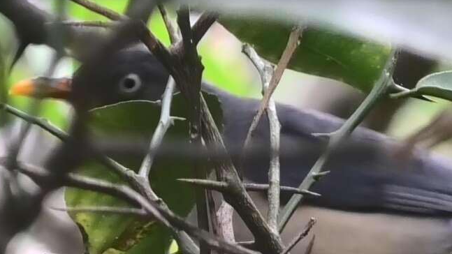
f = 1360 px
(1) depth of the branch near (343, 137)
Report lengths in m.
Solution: 0.370 m
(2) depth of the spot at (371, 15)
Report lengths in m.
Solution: 0.266 m
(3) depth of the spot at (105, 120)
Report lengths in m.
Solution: 0.402 m
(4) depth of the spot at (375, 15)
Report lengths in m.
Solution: 0.266 m
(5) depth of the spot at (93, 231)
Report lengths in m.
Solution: 0.423 m
